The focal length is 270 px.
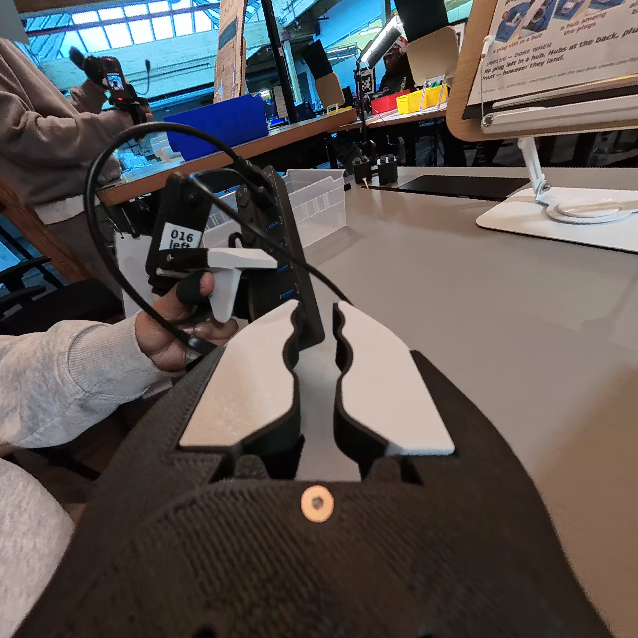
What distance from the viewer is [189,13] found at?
15.899ft

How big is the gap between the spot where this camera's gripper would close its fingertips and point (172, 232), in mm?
214

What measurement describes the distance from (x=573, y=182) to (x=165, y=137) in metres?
1.441

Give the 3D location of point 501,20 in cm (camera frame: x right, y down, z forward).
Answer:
(20.7, -33.8, 30.3)

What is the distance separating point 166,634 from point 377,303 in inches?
12.50

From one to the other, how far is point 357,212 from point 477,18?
1.055ft

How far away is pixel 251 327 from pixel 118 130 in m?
1.027

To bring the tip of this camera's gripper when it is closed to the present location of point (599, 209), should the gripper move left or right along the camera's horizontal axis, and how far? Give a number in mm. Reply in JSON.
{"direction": "right", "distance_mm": 367}

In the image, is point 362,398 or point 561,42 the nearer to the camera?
point 362,398

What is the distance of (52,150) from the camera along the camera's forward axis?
2.364 feet

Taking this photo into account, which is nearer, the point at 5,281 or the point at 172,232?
the point at 172,232

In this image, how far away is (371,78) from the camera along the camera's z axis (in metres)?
2.612

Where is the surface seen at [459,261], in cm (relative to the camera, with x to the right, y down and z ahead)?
(18.8, -7.8, 36.0)

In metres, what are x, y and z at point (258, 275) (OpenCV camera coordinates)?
(-0.049, -0.035, 0.217)

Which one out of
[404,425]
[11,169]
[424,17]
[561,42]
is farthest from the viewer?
[424,17]

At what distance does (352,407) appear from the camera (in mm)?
75

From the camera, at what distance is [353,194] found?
2.353 feet

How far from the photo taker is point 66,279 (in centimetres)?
149.4

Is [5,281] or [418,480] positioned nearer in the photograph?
[418,480]

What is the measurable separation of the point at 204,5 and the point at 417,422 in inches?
302.96

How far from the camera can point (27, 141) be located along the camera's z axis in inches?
27.27

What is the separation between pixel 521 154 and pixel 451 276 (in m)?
2.986

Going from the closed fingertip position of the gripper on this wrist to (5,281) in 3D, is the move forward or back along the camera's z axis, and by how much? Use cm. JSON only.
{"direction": "forward", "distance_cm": 96.6}

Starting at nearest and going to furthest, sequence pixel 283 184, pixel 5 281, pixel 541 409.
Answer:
pixel 541 409
pixel 283 184
pixel 5 281

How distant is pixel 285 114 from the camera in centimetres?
315.2

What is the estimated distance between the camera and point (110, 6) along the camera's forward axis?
4.021 m

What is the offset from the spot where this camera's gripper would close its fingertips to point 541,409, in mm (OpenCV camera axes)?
(160, 73, 47)
